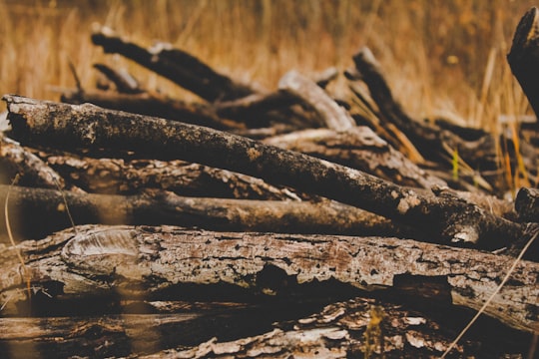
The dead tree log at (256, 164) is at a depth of 1.29 m.
